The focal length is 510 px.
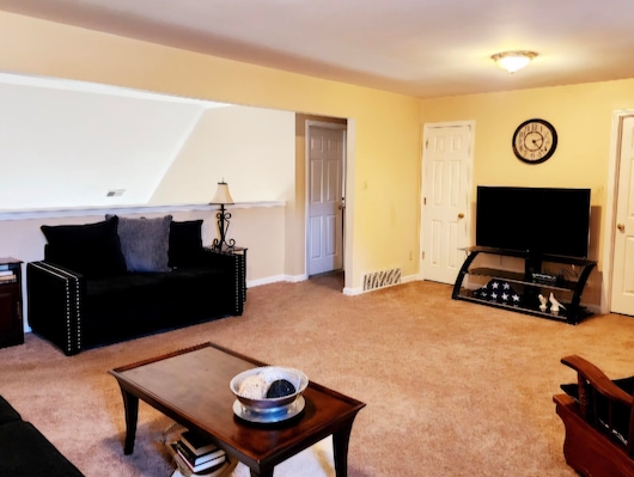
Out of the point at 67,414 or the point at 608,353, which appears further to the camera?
the point at 608,353

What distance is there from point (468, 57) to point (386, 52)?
68cm

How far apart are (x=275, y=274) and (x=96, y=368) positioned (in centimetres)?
304

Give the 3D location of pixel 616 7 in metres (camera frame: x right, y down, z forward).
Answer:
(1.64, -1.26, 2.66)

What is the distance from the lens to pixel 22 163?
6.71 metres

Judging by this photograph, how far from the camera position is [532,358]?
3735 millimetres

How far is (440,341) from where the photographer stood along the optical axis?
13.5 ft

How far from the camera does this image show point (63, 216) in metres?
4.48

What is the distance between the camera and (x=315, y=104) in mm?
4907

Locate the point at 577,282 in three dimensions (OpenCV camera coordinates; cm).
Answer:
(253, 43, 485)

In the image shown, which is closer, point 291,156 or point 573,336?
point 573,336

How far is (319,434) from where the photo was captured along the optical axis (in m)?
1.91

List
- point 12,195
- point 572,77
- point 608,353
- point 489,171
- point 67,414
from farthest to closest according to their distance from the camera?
point 12,195 → point 489,171 → point 572,77 → point 608,353 → point 67,414

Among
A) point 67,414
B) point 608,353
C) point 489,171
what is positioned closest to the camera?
point 67,414

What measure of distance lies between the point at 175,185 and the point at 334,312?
3822 mm

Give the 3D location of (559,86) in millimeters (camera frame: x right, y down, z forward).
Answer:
(2492, -1562, 5063)

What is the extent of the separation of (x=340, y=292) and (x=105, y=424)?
3313mm

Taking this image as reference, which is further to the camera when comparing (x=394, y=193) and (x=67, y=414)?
(x=394, y=193)

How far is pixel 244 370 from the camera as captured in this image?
2.50 m

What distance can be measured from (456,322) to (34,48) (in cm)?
389

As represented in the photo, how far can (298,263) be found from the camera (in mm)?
6413

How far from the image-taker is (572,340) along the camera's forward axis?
415 cm

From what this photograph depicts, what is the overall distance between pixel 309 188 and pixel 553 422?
427cm
